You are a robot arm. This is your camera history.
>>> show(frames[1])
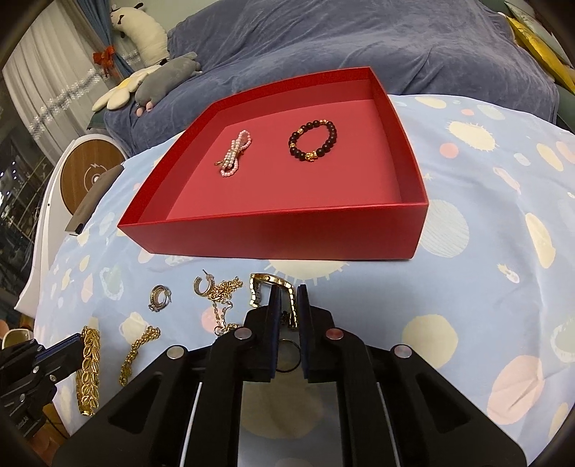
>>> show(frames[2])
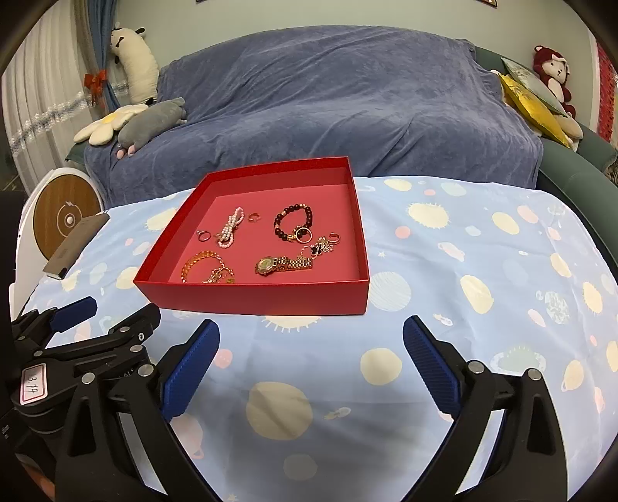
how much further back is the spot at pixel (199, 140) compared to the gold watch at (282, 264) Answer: 0.547 meters
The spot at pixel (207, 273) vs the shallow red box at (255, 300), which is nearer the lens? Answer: the shallow red box at (255, 300)
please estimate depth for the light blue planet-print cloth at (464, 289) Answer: 0.206 meters
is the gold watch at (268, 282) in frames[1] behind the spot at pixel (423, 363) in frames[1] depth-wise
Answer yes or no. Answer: yes
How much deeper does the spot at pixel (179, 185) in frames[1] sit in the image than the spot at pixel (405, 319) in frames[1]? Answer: 0.137 meters
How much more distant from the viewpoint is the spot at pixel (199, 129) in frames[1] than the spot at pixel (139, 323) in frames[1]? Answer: 0.116 meters
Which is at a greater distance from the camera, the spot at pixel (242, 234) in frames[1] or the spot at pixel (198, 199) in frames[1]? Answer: the spot at pixel (198, 199) in frames[1]
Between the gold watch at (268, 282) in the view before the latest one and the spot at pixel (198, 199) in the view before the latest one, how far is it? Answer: 0.141 meters
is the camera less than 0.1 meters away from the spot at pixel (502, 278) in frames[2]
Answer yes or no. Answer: no
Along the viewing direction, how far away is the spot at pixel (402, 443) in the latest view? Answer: 0.122 meters
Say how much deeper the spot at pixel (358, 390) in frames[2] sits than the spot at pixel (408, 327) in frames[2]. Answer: 0.058 meters
